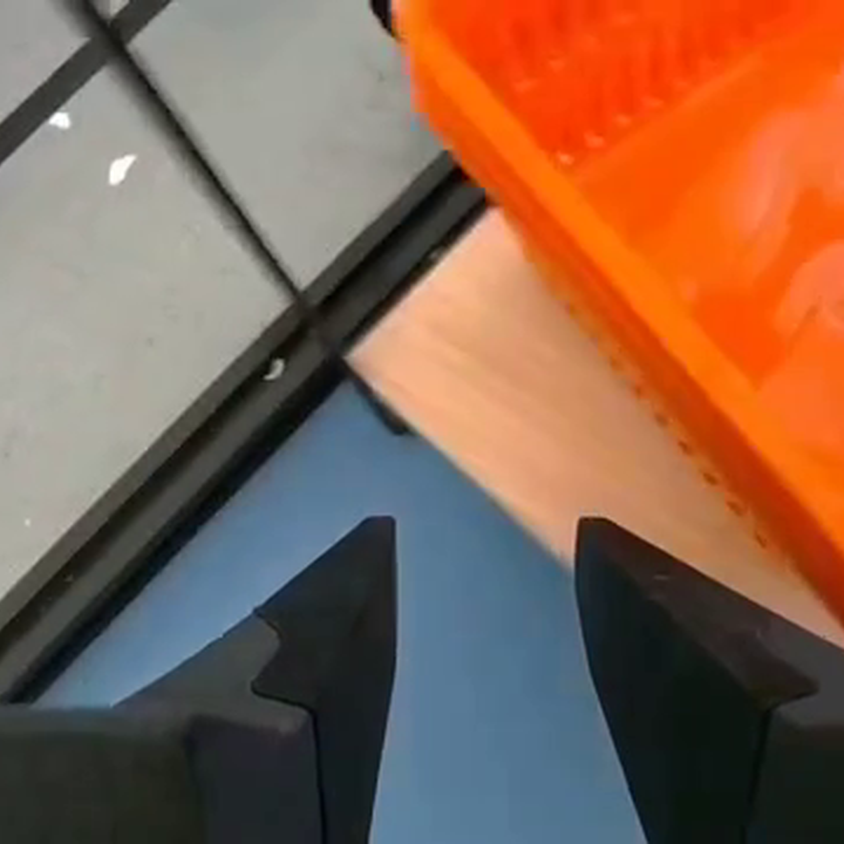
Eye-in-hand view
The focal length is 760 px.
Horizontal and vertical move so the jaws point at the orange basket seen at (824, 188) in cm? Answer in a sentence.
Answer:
Move 6.9 cm right and 4.9 cm up.
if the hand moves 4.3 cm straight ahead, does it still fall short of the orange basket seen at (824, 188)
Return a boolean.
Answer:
True
